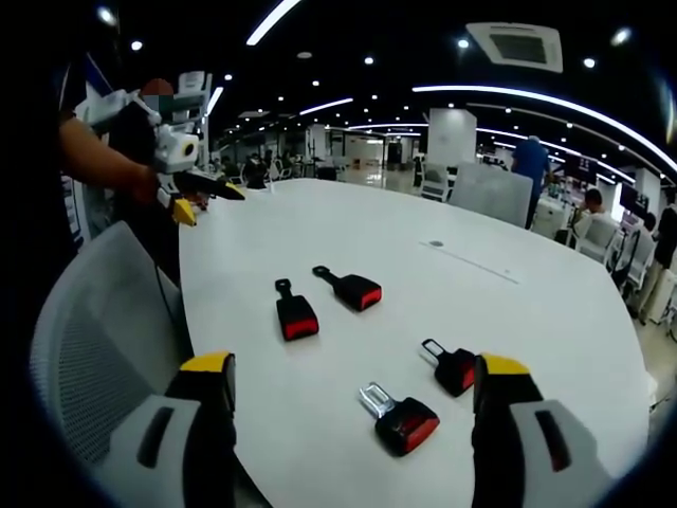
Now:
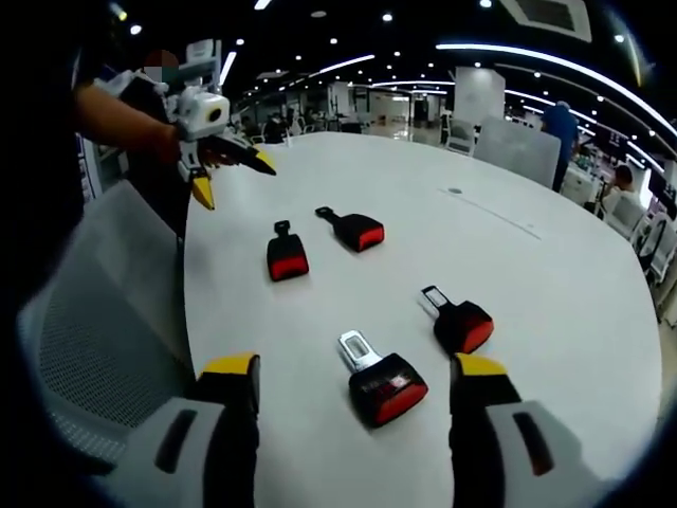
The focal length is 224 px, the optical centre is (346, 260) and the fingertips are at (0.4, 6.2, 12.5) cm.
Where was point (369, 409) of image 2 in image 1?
[396, 442]
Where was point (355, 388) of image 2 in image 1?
[382, 428]
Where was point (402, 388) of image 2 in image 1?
[421, 423]
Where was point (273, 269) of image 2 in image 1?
[286, 330]
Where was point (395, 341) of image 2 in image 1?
[404, 388]
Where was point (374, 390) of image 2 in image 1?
[399, 427]
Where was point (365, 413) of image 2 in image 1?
[392, 446]
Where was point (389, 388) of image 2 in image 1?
[411, 424]
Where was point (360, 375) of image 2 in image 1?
[384, 417]
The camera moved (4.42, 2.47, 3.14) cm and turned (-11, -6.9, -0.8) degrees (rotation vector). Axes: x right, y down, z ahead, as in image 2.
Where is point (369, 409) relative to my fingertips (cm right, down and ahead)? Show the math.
Same point in image 1: (396, 442)
Lens distortion: too large to triangulate
Depth: about 13.1 cm
Right of the camera: about 1.6 cm
Down from the camera: about 10.4 cm
From the fingertips = (right, down, depth) - fingertips = (1.6, 10.4, 13.1) - (0.4, 6.2, 12.5) = (1.2, 4.2, 0.6) cm
If I closed now, would that point be between the fingertips? no
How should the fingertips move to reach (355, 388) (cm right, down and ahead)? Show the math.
Same point in image 1: (382, 428)
Lens distortion: too large to triangulate
Depth: about 14.5 cm
Right of the camera: about 0.7 cm
Down from the camera: about 9.5 cm
From the fingertips = (right, down, depth) - fingertips = (0.7, 9.5, 14.5) - (0.4, 6.2, 12.5) = (0.3, 3.3, 2.0) cm
If I closed now, would that point be between the fingertips? no
